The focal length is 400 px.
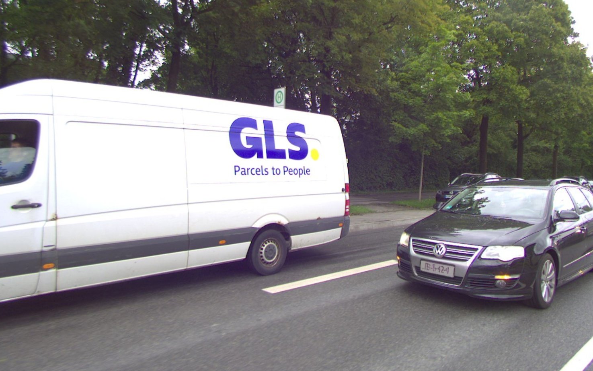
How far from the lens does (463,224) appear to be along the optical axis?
4.99 meters

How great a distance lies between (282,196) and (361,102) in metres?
14.1

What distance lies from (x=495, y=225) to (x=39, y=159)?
529 cm

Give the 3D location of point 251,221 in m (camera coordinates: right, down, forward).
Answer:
(-0.66, 0.50, 5.90)

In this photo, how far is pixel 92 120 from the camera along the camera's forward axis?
14.8ft

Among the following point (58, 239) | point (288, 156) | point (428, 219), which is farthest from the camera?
point (288, 156)

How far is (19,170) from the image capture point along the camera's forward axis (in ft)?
13.6

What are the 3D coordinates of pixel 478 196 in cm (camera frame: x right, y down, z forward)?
(313, 19, 694)

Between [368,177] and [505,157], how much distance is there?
18.4 m

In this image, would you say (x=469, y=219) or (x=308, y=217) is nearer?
(x=469, y=219)

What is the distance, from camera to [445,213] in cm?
584

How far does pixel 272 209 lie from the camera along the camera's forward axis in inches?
242

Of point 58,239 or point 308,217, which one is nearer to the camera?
point 58,239

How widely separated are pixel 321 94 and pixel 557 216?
11913 mm

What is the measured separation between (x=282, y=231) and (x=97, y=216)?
275cm

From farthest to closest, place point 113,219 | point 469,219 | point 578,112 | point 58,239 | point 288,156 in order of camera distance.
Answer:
point 578,112, point 288,156, point 469,219, point 113,219, point 58,239

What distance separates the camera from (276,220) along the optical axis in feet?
20.3

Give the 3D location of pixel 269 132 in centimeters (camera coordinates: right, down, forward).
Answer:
(-42, -79, 622)

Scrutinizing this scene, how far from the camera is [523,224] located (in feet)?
16.0

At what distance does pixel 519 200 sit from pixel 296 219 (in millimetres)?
4305

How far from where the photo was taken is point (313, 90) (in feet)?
55.7

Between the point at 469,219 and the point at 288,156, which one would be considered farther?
the point at 288,156

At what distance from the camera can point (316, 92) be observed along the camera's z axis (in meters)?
16.3
